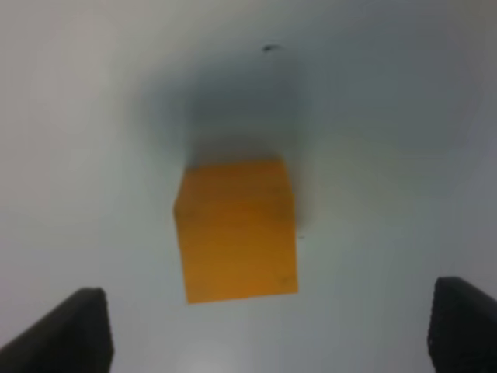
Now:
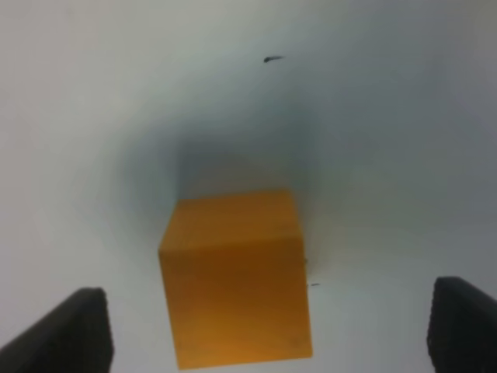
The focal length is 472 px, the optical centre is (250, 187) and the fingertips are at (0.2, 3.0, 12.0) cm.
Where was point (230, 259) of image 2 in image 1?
[231, 218]
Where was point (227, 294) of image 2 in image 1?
[228, 246]
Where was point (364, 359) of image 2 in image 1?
[342, 295]
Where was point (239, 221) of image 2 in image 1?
[238, 186]
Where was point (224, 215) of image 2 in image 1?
[225, 182]
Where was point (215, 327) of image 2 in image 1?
[218, 272]
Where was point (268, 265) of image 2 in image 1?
[263, 221]
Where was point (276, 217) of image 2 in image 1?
[271, 182]
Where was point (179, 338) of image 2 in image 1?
[189, 279]
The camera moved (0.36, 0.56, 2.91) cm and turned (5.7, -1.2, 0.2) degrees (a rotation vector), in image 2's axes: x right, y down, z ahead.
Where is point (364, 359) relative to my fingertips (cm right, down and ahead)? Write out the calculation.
In image 1: (342, 295)
Lens distortion: small
Without the rotation = (342, 295) rotated by (-5.7, 1.2, -0.2) degrees = (356, 346)
Shift in y = 346 - 359 = -13 px
Pixels from centre = 346 - 187 = 159 px
Depth = (focal length × move down - pixels from centre × move ahead) / shift = (472 × 0.56 - 159 × 2.91) / (-13) = (264.32 - 462.69) / (-13) = -198.37 / (-13) = 15.3 cm
Right of the camera = (x - centre x) × depth / focal length = (364 - 250) × 15.3 / 472 = 3.7 cm
Down from the camera = (y - centre y) × depth / focal length = (359 - 187) × 15.3 / 472 = 5.6 cm
From the fingertips = (right, down, depth) - fingertips = (3.7, 5.6, 15.3) - (0.2, 3.0, 12.0) = (3.5, 2.6, 3.3) cm
Between the fingers? no
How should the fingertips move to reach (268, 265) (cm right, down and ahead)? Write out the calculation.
In image 1: (263, 221)
Lens distortion: small
Without the rotation = (263, 221) rotated by (-5.7, 1.2, -0.2) degrees = (273, 269)
Shift in x = 273 - 268 = 5 px, too small to triangulate
Depth by eye ≈ 11.7 cm
Right of the camera = (x - centre x) × depth / focal length = (268 - 250) × 11.7 / 472 = 0.4 cm
Down from the camera = (y - centre y) × depth / focal length = (265 - 187) × 11.7 / 472 = 1.9 cm
From the fingertips = (right, down, depth) - fingertips = (0.4, 1.9, 11.7) - (0.2, 3.0, 12.0) = (0.2, -1.1, -0.3) cm
Between the fingers? maybe
